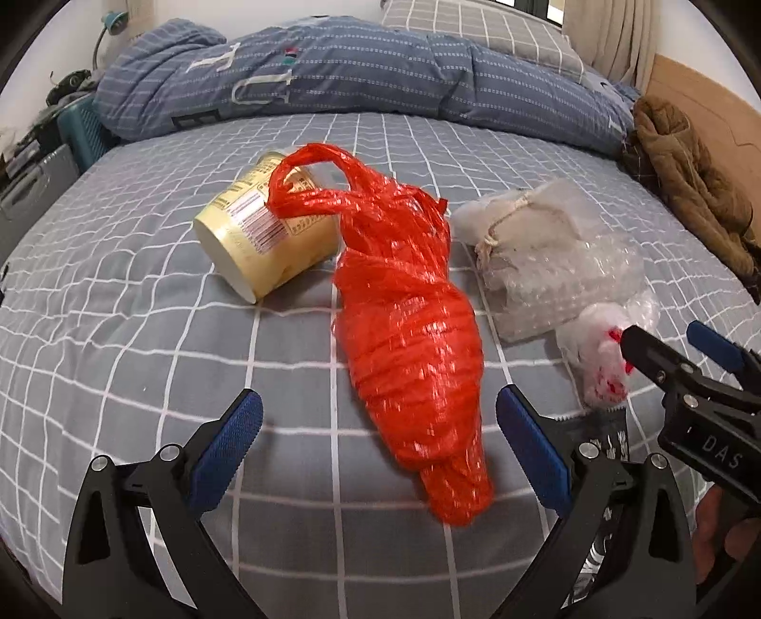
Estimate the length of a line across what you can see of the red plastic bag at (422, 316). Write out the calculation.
Real span ~ 6.1 cm
Edges: (344, 354), (466, 296)
Apparent span = sqrt((466 - 344)**2 + (354 - 296)**2) = 135 px
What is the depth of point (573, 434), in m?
0.12
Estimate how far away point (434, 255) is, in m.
0.13
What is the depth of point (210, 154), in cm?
38.6
